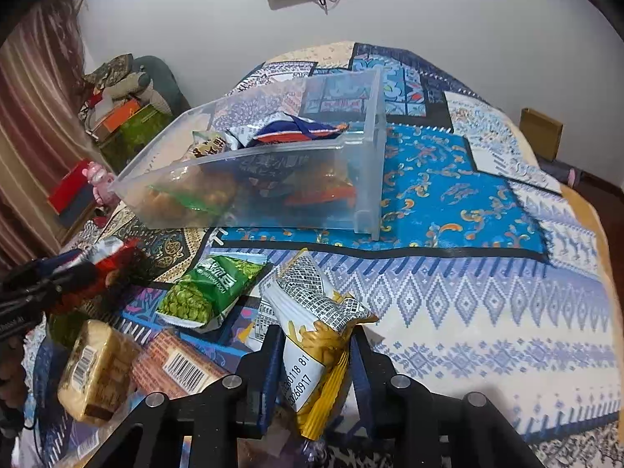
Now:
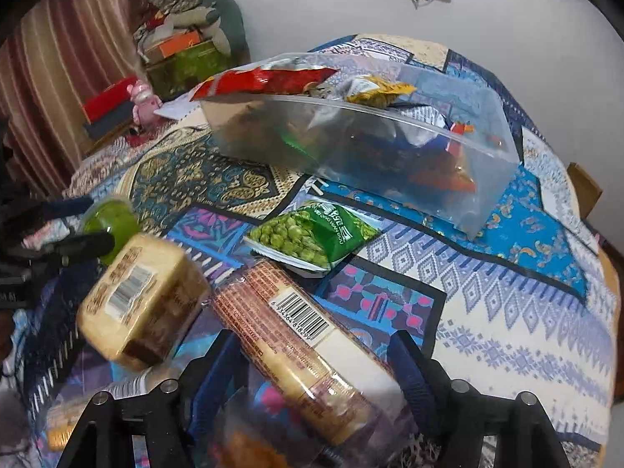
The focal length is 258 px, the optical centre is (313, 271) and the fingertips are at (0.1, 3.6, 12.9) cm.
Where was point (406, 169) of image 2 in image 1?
[284, 194]
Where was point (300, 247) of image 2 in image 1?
[187, 309]
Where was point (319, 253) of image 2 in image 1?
[200, 310]
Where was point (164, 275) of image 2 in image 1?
[100, 352]
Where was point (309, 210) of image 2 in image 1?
[191, 272]
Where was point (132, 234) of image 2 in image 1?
[83, 322]
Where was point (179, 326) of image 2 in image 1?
[125, 388]
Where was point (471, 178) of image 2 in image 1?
[344, 179]
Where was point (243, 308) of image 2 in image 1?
[147, 375]
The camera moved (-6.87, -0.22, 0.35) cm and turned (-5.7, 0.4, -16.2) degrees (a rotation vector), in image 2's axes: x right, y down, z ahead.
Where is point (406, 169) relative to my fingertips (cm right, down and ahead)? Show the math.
In image 1: (284, 194)
Lens distortion: too large to triangulate
Depth ≈ 15.2 cm
Right of the camera ≈ 6.1 cm
Down from the camera ≈ -6.7 cm
From the fingertips = (right, down, depth) - fingertips = (6.1, -6.7, 15.2) - (0.1, 3.6, 12.9) = (6.0, -10.3, 2.3) cm
Would the fingertips close on that exact spot? no
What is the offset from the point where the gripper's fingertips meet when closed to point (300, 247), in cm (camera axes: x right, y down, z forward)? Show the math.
In image 1: (187, 309)
Lens distortion: too large to triangulate
Depth ≈ 13.4 cm
Right of the camera = (x - centre x) × depth / focal length = (300 - 313) × 13.4 / 258 = -0.7 cm
Down from the camera = (y - centre y) × depth / focal length = (247 - 271) × 13.4 / 258 = -1.2 cm
From the fingertips = (right, down, depth) - fingertips = (-0.7, -1.2, 13.4) - (0.1, 3.6, 12.9) = (-0.8, -4.8, 0.5) cm
Would the fingertips close on that exact spot? no
